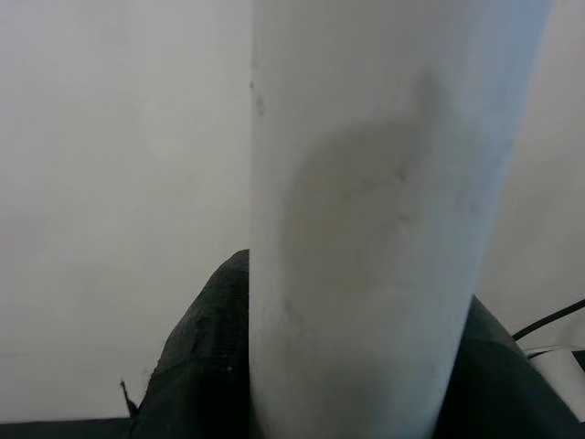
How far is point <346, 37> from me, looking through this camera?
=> ~4.6 cm
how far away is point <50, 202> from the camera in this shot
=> ~27.0 cm
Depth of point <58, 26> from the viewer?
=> ~22.1 cm
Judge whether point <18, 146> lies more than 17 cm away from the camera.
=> yes
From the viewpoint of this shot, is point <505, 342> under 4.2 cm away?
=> no
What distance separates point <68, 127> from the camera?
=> ~24.9 cm
